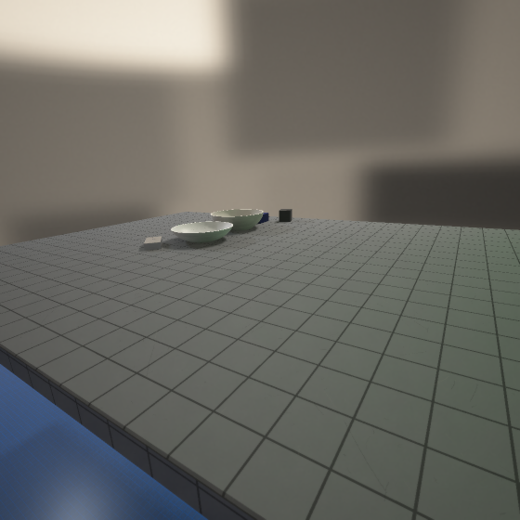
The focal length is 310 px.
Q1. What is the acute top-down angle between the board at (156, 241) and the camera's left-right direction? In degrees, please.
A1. 76°.

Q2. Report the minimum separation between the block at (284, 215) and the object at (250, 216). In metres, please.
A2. 0.069 m.

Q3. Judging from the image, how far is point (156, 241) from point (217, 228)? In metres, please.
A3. 0.175 m.

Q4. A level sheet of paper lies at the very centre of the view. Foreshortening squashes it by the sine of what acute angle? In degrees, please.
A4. 17°.

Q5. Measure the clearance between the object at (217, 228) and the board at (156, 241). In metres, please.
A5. 0.028 m.

